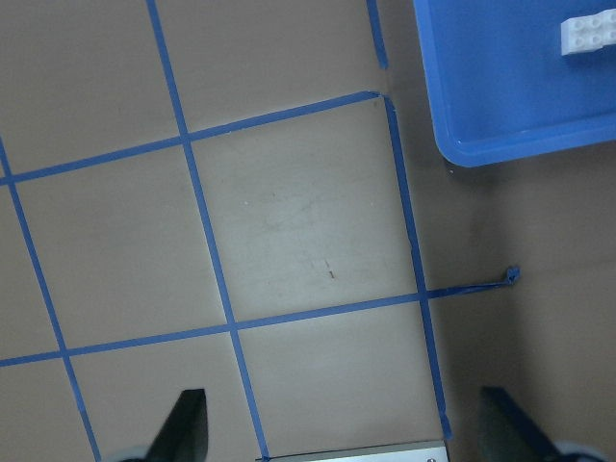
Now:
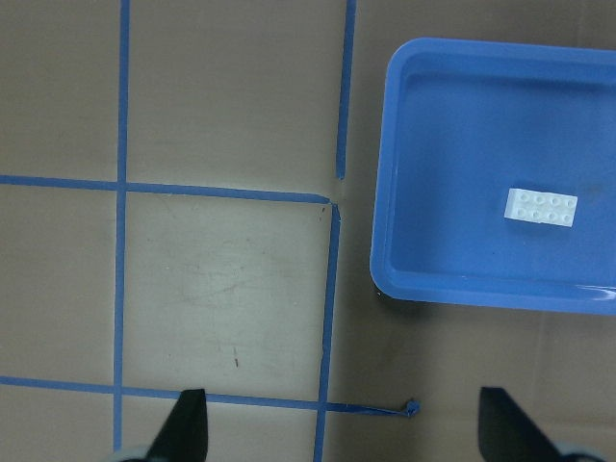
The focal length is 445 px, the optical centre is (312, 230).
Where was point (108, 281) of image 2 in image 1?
[197, 229]
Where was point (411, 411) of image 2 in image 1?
[512, 278]
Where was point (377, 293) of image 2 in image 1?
[449, 170]
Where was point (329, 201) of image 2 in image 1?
[379, 94]
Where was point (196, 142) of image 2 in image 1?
[240, 76]
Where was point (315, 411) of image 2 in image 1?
[417, 302]
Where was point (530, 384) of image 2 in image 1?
out of view
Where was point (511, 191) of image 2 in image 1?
[563, 24]
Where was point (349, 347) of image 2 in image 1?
[435, 232]
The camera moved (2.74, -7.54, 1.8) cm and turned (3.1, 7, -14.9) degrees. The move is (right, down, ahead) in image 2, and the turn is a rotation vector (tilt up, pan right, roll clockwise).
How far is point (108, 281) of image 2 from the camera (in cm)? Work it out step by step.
In image 1: (197, 229)
Lens distortion: small
Without the rotation = (197, 229) rotated by (-3.1, -7, 14.9) degrees = (139, 215)
Shift in y = 215 - 281 = -66 px
Pixels from centre = 215 - 230 = -15 px
Depth = (focal length · move down - pixels from centre · move ahead) / shift = (445 · (-7.54) - (-15) · 1.8) / (-66) = (-3355.3 - (-27)) / (-66) = -3328.3 / (-66) = 50.4 cm
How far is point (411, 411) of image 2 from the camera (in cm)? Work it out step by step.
In image 1: (512, 278)
Lens distortion: small
Without the rotation = (512, 278) rotated by (-3.1, -7, 14.9) degrees = (431, 341)
Shift in y = 341 - 411 = -70 px
Pixels from centre = 341 - 230 = 111 px
Depth = (focal length · move down - pixels from centre · move ahead) / shift = (445 · (-7.54) - 111 · 1.8) / (-70) = (-3355.3 - 199.8) / (-70) = -3555.1 / (-70) = 50.8 cm
